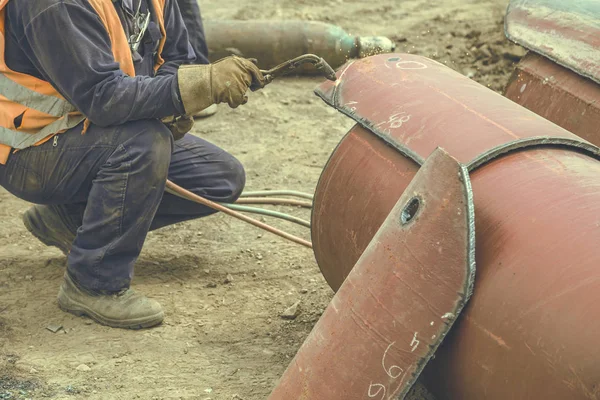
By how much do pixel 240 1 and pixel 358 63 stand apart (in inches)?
181

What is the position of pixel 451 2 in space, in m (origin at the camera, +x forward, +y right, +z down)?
(7.79, 1.29, -1.69)

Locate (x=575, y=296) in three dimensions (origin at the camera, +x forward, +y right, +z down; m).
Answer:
(2.14, 0.65, 0.23)

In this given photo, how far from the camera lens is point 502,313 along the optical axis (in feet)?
7.47

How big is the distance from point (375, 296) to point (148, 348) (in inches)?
50.1

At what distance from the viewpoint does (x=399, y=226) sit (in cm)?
246

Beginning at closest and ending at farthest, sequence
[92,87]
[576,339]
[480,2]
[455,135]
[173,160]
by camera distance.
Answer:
[576,339], [455,135], [92,87], [173,160], [480,2]

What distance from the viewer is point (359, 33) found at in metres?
7.14

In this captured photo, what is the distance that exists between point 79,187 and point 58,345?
605 mm

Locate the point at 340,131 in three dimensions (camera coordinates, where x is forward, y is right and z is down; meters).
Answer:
(5.70, 0.25, -0.43)

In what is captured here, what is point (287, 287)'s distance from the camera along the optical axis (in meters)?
3.93

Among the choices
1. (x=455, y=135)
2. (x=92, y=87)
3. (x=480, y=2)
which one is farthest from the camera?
(x=480, y=2)

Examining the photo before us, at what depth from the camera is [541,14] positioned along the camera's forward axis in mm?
3855

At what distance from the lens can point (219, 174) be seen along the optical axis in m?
3.96

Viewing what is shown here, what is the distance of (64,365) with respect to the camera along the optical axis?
129 inches

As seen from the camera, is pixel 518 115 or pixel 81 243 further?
pixel 81 243

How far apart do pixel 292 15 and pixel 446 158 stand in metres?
5.17

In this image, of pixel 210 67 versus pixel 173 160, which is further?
pixel 173 160

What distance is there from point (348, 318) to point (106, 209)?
50.9 inches

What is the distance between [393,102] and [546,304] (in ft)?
3.15

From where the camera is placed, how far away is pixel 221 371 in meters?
3.27

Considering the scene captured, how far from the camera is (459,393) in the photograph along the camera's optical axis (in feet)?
8.17
